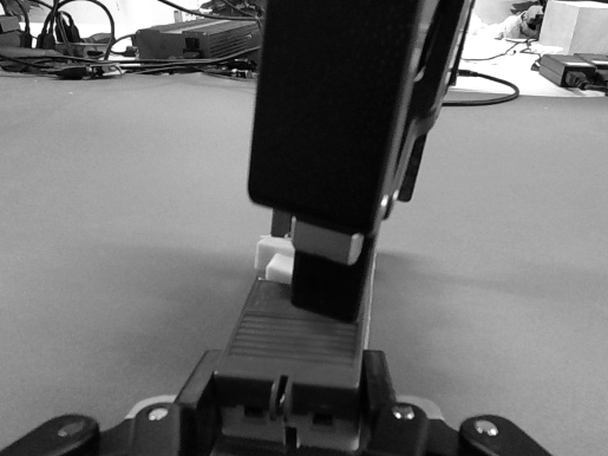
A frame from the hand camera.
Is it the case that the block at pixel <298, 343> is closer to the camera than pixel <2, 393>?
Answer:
yep
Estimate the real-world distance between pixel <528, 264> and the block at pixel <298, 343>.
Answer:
15.0 cm
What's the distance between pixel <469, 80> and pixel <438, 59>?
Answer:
54.1 cm
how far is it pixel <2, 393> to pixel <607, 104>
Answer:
61.6 cm
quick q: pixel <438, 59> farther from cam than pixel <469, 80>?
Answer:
nope
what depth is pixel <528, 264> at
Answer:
23.2 cm
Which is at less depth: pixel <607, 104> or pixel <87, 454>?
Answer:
pixel <87, 454>
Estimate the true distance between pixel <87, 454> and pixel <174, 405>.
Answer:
2.1 cm
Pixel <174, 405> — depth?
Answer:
12.1 cm
